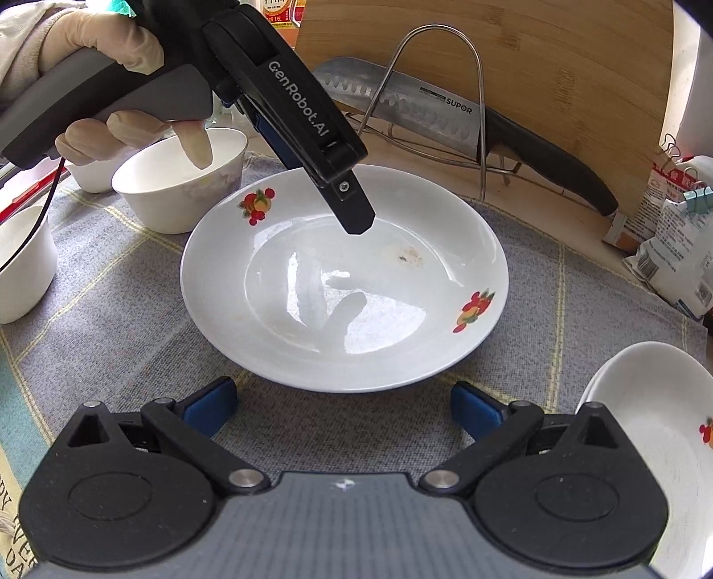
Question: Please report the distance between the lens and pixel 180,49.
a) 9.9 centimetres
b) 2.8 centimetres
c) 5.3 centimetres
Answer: a

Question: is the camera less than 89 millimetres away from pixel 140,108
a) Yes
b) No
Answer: b

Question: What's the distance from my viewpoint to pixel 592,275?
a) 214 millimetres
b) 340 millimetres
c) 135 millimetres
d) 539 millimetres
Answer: a

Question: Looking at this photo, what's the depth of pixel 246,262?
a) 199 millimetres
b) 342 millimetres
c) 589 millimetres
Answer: a

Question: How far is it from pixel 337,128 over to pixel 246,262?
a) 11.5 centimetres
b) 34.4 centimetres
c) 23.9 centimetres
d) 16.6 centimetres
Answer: a

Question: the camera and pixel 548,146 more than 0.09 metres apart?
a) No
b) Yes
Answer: b

